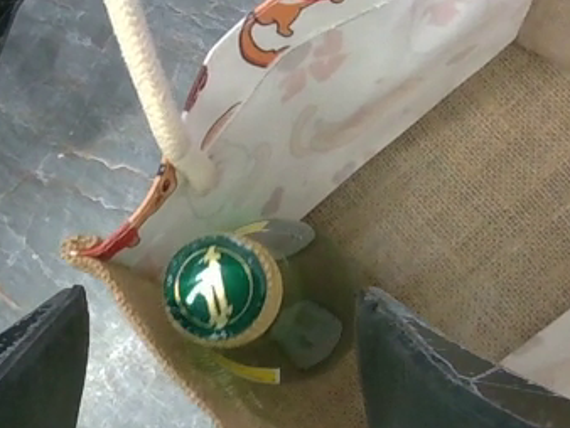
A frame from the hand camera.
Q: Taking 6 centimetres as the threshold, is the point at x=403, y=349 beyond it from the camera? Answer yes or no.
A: yes
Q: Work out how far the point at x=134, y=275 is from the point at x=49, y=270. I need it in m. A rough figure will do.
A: roughly 0.17 metres
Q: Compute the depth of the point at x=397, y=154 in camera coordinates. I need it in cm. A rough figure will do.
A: roughly 34 centimetres
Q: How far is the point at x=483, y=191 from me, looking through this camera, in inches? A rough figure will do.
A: roughly 13 inches
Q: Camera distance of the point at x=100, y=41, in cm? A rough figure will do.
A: roughly 37 centimetres
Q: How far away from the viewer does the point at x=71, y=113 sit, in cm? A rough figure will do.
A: roughly 37 centimetres
